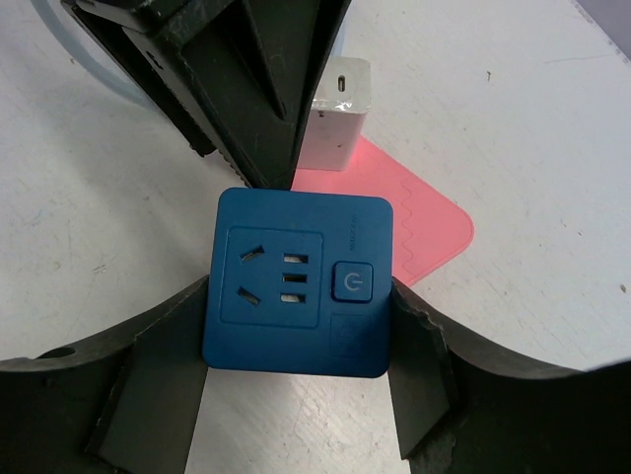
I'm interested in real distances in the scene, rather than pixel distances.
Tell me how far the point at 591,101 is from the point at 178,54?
1.328ft

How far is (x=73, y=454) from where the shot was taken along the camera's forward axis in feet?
0.212

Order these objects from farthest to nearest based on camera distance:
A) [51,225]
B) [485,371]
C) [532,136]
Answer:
[532,136]
[51,225]
[485,371]

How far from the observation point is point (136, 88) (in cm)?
22.6

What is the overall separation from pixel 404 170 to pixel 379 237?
0.096 meters

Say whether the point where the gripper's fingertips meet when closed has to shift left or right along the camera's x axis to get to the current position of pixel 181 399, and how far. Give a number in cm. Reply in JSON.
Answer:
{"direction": "left", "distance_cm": 3.1}

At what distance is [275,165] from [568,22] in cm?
40.6

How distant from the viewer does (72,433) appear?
0.202 feet

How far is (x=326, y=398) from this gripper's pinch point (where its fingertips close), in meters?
0.096

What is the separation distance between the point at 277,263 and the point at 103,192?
0.447 ft

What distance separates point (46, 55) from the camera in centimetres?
21.6

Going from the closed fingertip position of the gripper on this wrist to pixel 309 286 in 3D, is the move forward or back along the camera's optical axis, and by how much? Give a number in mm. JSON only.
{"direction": "back", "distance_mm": 28}

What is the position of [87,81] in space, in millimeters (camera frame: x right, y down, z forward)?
(-131, -93, 219)

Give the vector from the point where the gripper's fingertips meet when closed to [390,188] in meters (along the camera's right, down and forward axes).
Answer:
(0.046, -0.046, 0.057)

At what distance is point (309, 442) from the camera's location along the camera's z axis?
20.6cm

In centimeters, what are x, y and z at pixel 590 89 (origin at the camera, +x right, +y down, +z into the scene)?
(25.9, -14.4, 36.0)

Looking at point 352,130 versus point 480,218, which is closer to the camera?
point 352,130

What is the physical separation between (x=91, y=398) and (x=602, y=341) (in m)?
0.338

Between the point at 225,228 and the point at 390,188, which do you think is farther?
the point at 390,188

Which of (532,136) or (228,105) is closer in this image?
(228,105)

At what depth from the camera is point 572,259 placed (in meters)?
0.297

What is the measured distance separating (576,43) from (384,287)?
39.9 cm

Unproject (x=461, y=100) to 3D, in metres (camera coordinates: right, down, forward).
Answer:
(0.116, -0.113, 0.304)

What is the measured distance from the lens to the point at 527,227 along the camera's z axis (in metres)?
0.291

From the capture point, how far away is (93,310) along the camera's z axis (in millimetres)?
191

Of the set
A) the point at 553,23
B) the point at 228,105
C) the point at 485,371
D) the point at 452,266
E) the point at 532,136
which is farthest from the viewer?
the point at 553,23

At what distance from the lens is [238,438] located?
196 mm
